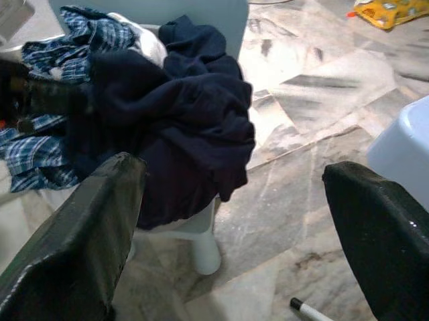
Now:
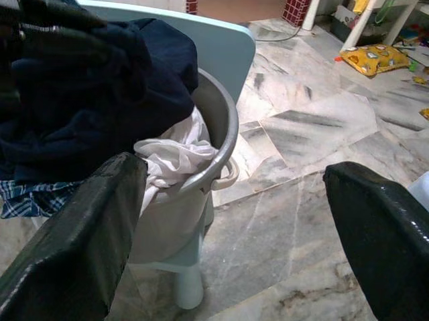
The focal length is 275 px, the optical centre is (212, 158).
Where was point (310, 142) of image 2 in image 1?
[322, 106]
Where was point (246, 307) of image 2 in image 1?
[263, 270]
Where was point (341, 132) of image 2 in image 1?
[356, 93]
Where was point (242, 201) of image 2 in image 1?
[254, 171]
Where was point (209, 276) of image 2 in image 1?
[225, 244]
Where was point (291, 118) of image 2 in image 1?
[302, 82]
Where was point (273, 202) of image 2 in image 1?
[286, 170]
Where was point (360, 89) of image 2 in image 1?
[377, 45]
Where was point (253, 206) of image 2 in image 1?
[265, 175]
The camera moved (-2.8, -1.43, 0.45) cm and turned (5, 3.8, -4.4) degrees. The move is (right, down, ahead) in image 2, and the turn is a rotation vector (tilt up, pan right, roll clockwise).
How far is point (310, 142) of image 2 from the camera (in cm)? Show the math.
Match in image 1: (322, 106)
Lens distortion: small
Corrected for the turn = (322, 106) rotated by (-5, -3.8, 4.4) degrees = (303, 139)
Parallax in x = 303 - 310 = -7 px, too small to triangulate
Estimated depth ≈ 123.3 cm
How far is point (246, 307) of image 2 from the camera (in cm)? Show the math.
Match in image 1: (263, 270)
Lens distortion: small
Corrected for the turn = (263, 270) rotated by (-5, -3.8, 4.4) degrees = (236, 301)
Parallax in x = 236 - 246 = -10 px
Pixels from centre = 236 - 212 = 24 px
Depth = (focal length * move right - pixels from centre * move ahead) / parallax = (275 * (-2.8) - 24 * 0.45) / (-10) = (-770 - 10.8) / (-10) = -780.8 / (-10) = 78.1 cm
